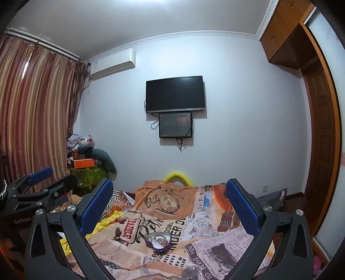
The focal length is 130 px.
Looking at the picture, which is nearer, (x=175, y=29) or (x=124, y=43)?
(x=175, y=29)

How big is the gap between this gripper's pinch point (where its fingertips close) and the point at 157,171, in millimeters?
1621

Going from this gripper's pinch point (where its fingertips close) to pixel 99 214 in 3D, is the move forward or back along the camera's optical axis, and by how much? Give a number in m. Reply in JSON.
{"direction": "back", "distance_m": 0.043}

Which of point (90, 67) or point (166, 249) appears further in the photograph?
point (90, 67)

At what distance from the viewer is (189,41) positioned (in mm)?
1526

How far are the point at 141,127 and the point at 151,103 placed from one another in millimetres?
339

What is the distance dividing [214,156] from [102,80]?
210.2cm

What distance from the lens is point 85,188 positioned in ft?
4.736

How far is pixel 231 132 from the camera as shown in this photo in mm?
1475

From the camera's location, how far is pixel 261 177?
139.5 cm

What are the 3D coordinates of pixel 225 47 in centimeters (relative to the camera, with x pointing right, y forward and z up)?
(82.2, 141.3, 136.3)

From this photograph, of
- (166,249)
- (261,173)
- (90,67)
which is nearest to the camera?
(166,249)

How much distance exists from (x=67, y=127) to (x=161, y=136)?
1.522 m

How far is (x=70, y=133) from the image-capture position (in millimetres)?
1787

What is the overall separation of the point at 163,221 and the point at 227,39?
228.5cm

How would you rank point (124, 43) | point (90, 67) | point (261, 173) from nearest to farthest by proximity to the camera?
point (261, 173), point (124, 43), point (90, 67)

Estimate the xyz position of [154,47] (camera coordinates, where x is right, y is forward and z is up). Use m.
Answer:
(-0.219, 1.648, 1.458)

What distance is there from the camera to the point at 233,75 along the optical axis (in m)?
1.427

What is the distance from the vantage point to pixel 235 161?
1474mm

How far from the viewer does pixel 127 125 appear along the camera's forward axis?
177.9cm

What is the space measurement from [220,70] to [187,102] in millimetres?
647

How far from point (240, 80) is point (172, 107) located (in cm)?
97.1

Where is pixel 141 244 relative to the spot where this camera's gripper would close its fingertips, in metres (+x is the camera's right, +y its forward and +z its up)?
(-0.104, 0.268, -0.355)

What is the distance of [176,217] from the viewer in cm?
67.5

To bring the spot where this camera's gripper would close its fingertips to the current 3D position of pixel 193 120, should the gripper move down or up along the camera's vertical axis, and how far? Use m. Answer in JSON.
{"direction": "up", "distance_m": 0.309}

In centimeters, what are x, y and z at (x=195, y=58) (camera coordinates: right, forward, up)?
(37.1, 152.6, 114.2)
